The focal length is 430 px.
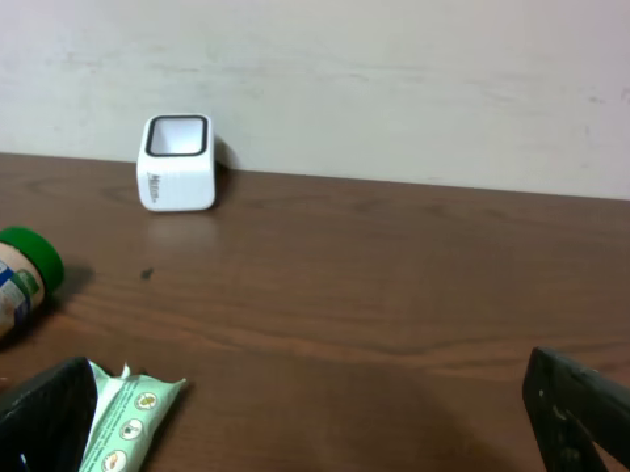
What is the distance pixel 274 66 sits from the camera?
1.817 feet

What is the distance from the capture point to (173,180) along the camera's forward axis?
483 mm

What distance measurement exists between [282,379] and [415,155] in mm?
394

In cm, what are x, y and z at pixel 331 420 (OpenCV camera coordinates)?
(1.0, 12.0, 27.8)

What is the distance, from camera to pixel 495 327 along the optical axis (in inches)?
14.20

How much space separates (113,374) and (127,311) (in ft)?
0.226

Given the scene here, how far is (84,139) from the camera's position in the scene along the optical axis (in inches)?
24.95

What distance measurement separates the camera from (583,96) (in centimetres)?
53.4

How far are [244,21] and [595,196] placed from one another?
52.5cm

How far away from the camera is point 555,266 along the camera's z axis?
17.50 inches

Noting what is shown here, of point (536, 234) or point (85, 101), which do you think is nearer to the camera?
point (536, 234)

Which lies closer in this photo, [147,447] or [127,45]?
[147,447]

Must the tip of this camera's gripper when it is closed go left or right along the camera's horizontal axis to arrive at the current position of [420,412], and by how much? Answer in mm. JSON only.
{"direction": "right", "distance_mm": 73}

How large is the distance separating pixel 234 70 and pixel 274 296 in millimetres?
336

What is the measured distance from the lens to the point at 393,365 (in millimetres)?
320

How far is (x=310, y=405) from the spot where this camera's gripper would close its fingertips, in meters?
0.208

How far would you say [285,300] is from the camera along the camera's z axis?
1.242 feet

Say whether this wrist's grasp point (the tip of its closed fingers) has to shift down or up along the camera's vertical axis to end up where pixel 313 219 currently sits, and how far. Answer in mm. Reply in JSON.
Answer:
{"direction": "up", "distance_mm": 54}

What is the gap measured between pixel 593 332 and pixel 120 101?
2.059 feet

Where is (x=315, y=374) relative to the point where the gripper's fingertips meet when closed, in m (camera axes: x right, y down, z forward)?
(0.003, 0.066, 0.214)

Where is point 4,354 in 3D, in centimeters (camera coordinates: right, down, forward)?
(-23.3, 8.9, 31.0)

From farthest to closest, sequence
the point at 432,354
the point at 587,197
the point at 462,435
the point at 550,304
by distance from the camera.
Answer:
the point at 587,197
the point at 550,304
the point at 432,354
the point at 462,435

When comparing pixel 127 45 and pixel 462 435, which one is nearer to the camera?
pixel 462 435

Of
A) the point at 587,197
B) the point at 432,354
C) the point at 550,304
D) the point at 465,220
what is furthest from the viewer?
the point at 587,197

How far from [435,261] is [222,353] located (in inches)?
9.35

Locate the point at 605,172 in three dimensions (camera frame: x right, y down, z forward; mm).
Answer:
(388, -85, 576)

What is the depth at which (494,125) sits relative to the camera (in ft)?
1.845
